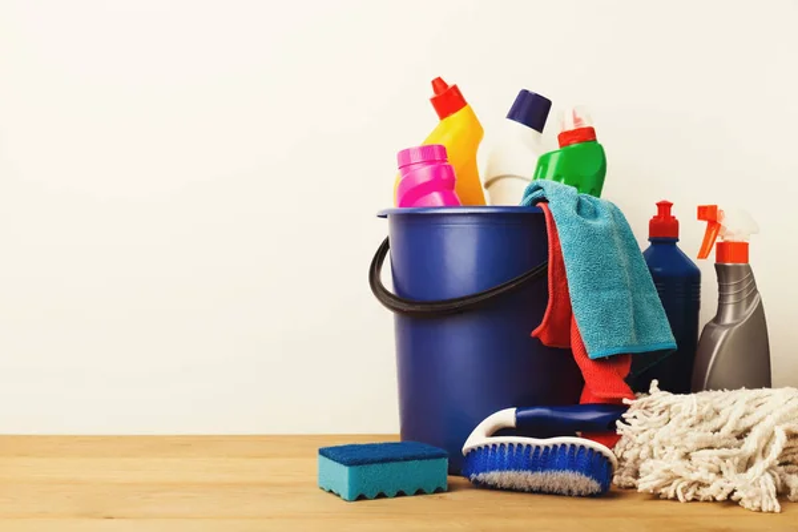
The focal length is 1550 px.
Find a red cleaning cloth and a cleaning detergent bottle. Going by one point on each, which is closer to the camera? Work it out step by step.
Red cleaning cloth: pixel (569, 338), depth ≈ 148.4 cm
Cleaning detergent bottle: pixel (674, 305), depth ≈ 164.5 cm
Compare the depths: 148.4 < 164.5
Answer: red cleaning cloth
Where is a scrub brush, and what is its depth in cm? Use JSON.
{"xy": [544, 454], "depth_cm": 140.7}
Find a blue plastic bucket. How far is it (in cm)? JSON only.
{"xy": [468, 318], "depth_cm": 149.1}
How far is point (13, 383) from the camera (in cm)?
174.0
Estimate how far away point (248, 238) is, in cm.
174.9
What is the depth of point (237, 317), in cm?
175.1
